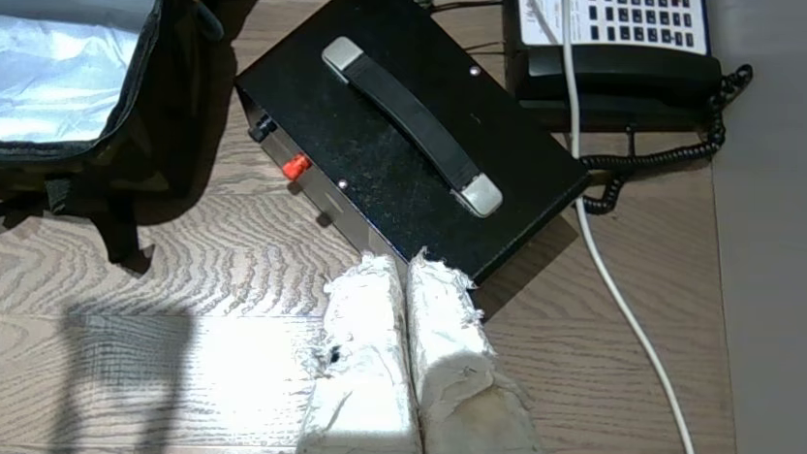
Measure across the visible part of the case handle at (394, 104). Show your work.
Physical size ~ 20.1 cm
Edge pixels: (333, 42), (496, 208)
Size in pixels = sqrt((496 - 333)**2 + (208 - 42)**2) = 233 px
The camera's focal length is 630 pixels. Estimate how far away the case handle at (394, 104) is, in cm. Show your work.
Depth = focal length * physical size / size in pixels = 630 * 20.1 / 233 = 54.3 cm
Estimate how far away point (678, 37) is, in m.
0.659
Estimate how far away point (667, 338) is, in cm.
64.7
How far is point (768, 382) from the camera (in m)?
0.582
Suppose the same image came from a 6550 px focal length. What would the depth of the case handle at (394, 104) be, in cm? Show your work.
Depth = focal length * physical size / size in pixels = 6550 * 20.1 / 233 = 565.0 cm
